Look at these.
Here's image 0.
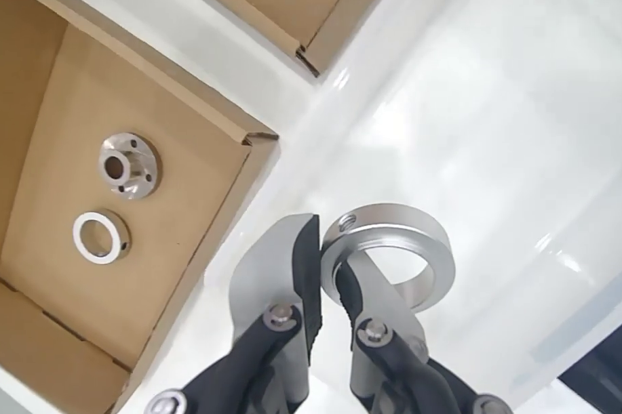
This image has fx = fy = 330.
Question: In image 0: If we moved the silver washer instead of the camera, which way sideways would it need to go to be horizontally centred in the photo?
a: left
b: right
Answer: b

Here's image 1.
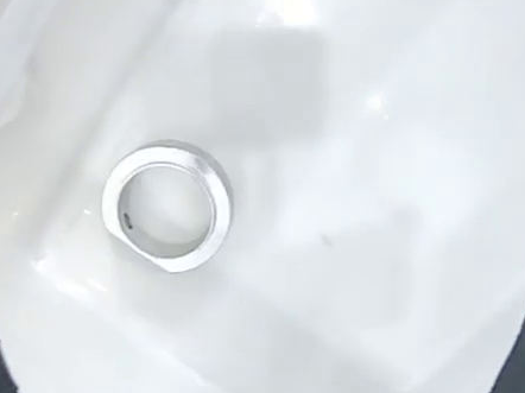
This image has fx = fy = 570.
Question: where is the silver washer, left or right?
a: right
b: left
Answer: b

